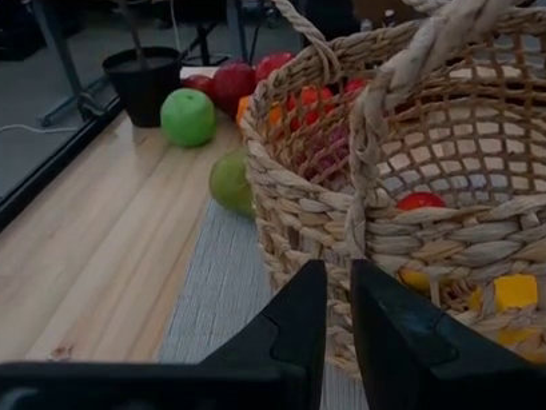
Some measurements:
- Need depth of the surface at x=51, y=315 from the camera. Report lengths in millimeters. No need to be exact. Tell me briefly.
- The surface at x=51, y=315 sits about 408 mm away.
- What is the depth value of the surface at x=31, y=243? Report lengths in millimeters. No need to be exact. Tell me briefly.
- Maybe 496 mm.
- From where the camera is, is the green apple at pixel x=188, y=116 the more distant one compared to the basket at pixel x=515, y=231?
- yes
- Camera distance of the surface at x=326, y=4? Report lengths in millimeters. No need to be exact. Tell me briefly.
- I'd estimate 625 mm.
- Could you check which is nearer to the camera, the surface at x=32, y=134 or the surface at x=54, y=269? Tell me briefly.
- The surface at x=54, y=269 sits closer.
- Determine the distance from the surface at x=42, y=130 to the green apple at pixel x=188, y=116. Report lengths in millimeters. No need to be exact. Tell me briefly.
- I get 2709 mm.
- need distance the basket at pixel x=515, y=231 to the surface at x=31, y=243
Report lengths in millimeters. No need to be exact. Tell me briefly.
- Looks like 493 mm.
